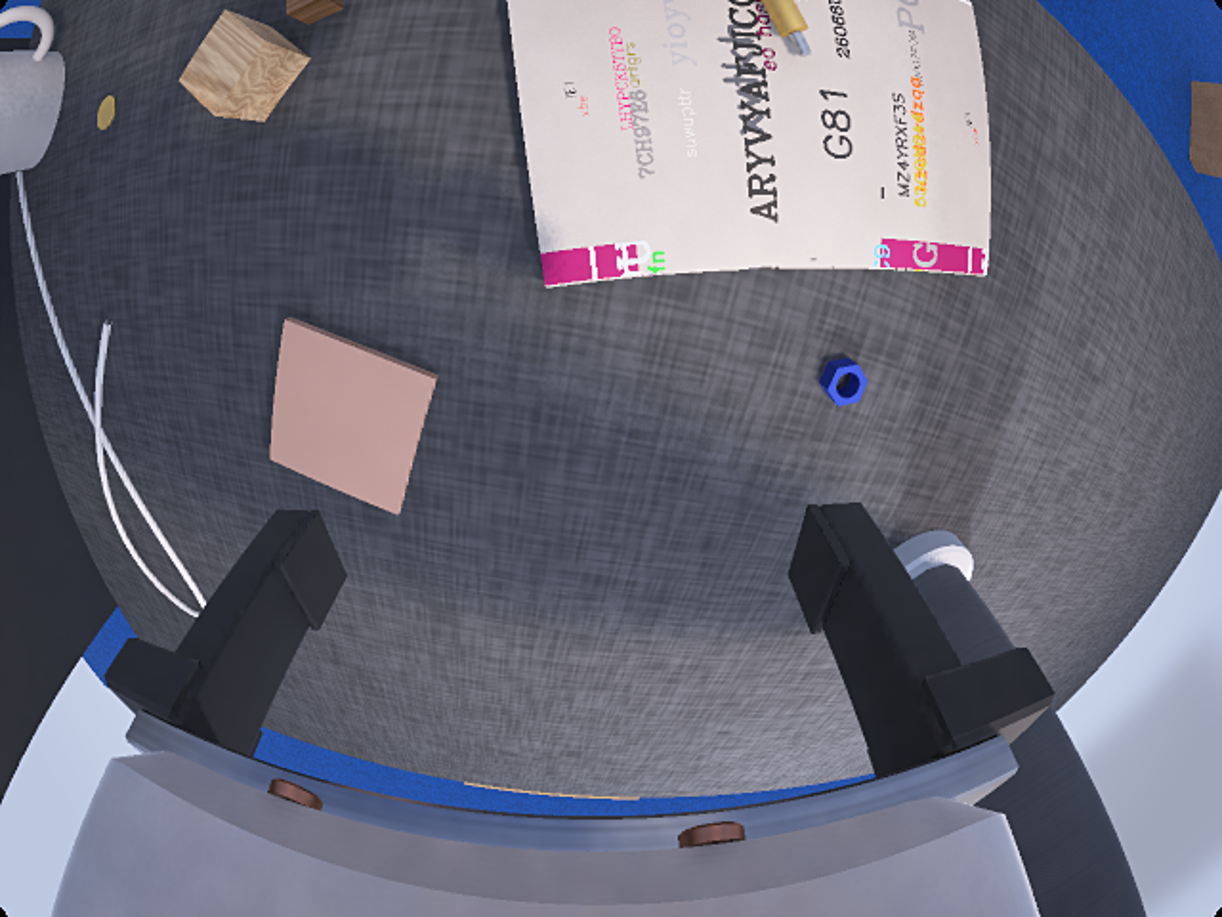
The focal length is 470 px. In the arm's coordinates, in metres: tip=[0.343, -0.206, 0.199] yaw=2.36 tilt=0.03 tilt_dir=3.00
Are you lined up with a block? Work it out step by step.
Block: pixel (254, 79)
Where the gripper would land: (576, 339)
Offset right in the picture ≈ -0.125 m
Offset up in the picture ≈ 0.134 m
Picture right, in the arm's axes = (cos(yaw), sin(yaw)) = (cos(2.36), sin(2.36)) = (-0.710, 0.704)
Picture up, in the arm's axes = (-sin(yaw), cos(yaw)) = (-0.704, -0.710)
Move = offset right · picture right + offset up · picture up = -0.125 · (-0.710, 0.704) + 0.134 · (-0.704, -0.710) = (-0.006, -0.183) m
Goal = tip + move = (0.343, -0.206) + (-0.006, -0.183) = (0.337, -0.389) m
Length of the move = √((-0.006)² + (-0.183)²) = 0.183 m
Lined up (within 0.02 m)? 0.183 ≥ 0.02, so no
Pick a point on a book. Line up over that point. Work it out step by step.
Book: pixel (753, 136)
Where the gripper would land: (576, 339)
Offset right in the picture ≈ 0.070 m
Offset up in the picture ≈ 0.086 m
Picture right, in the arm's axes = (cos(yaw), sin(yaw)) = (cos(2.36), sin(2.36)) = (-0.710, 0.704)
Picture up, in the arm's axes = (-sin(yaw), cos(yaw)) = (-0.704, -0.710)
Move = offset right · picture right + offset up · picture up = 0.070 · (-0.710, 0.704) + 0.086 · (-0.704, -0.710) = (-0.110, -0.012) m
Goal = tip + move = (0.343, -0.206) + (-0.110, -0.012) = (0.233, -0.218) m
Length of the move = √((-0.110)² + (-0.012)²) = 0.111 m
Lined up to begin with (within 0.02 m)? 0.111 ≥ 0.02, so no
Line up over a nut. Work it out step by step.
Nut: pixel (850, 388)
Where the gripper would land: (576, 339)
Offset right in the picture ≈ 0.130 m
Offset up in the picture ≈ -0.022 m
Picture right, in the arm's axes = (cos(yaw), sin(yaw)) = (cos(2.36), sin(2.36)) = (-0.710, 0.704)
Picture up, in the arm's axes = (-sin(yaw), cos(yaw)) = (-0.704, -0.710)
Move = offset right · picture right + offset up · picture up = 0.130 · (-0.710, 0.704) + (-0.022) · (-0.704, -0.710) = (-0.077, 0.107) m
Goal = tip + move = (0.343, -0.206) + (-0.077, 0.107) = (0.266, -0.099) m
Length of the move = √((-0.077)² + 0.107²) = 0.132 m
Lined up to begin with (within 0.02 m)? 0.132 ≥ 0.02, so no
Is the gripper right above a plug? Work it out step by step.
Plug: pixel (789, 23)
Where the gripper would land: (576, 339)
Offset right in the picture ≈ 0.081 m
Offset up in the picture ≈ 0.134 m
Picture right, in the arm's axes = (cos(yaw), sin(yaw)) = (cos(2.36), sin(2.36)) = (-0.710, 0.704)
Picture up, in the arm's axes = (-sin(yaw), cos(yaw)) = (-0.704, -0.710)
Move = offset right · picture right + offset up · picture up = 0.081 · (-0.710, 0.704) + 0.134 · (-0.704, -0.710) = (-0.152, -0.038) m
Goal = tip + move = (0.343, -0.206) + (-0.152, -0.038) = (0.191, -0.244) m
Length of the move = √((-0.152)² + (-0.038)²) = 0.157 m
Lined up (within 0.02 m)? 0.157 ≥ 0.02, so no
